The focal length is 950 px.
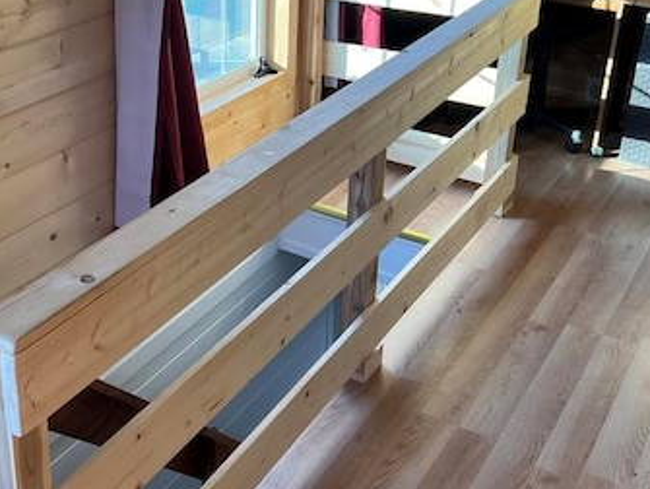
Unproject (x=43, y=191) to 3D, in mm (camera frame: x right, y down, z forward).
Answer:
(-720, -135, 2383)

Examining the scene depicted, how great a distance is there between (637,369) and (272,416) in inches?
44.9

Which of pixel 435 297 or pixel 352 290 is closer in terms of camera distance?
pixel 352 290

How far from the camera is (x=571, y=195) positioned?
11.9 feet

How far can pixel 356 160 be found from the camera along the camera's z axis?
1989mm

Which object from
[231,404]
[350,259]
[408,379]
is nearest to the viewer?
[350,259]

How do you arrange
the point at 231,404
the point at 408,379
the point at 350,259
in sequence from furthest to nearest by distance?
the point at 231,404, the point at 408,379, the point at 350,259

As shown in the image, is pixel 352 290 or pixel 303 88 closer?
pixel 352 290

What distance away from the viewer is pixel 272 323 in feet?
6.00

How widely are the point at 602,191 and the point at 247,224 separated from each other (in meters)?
2.38

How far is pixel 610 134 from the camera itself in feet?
13.1

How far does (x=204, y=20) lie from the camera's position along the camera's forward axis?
315cm

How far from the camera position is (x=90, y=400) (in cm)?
244

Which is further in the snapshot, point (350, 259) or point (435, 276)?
point (435, 276)

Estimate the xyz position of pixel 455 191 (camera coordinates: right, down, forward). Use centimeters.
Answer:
(48, -20, 361)

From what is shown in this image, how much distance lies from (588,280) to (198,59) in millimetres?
1456

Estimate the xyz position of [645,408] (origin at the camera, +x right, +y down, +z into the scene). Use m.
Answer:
(0.80, 0.41, 2.50)

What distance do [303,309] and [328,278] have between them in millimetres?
123

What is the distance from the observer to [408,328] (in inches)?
109

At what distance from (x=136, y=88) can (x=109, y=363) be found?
4.14 ft

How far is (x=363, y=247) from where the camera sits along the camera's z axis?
7.17 feet

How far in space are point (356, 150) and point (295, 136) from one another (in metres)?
0.25

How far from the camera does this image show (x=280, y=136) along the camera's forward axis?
175 cm
